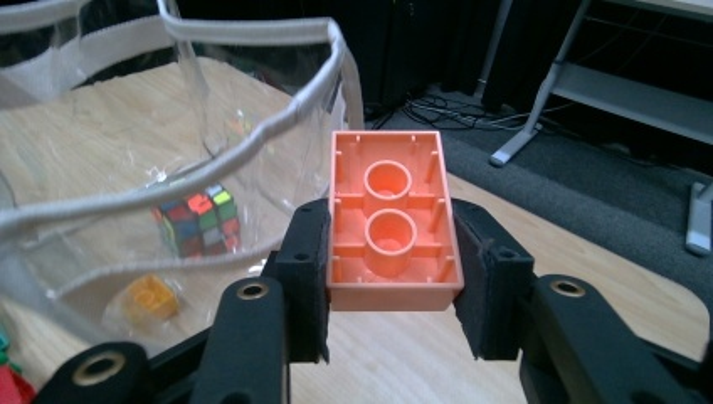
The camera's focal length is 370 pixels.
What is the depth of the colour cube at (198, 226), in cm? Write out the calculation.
True size ~ 6.0 cm
Opposite edges: (164, 239), (235, 213)
Size in the image = sqrt((235 - 164)**2 + (239 - 213)**2) = 76 px
Distance from the camera = focal length * true size / size in the image = 370 * 6.0 / 76 = 29.2 cm
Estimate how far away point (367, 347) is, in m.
0.282
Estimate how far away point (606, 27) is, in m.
1.519
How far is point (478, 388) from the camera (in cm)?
26.6
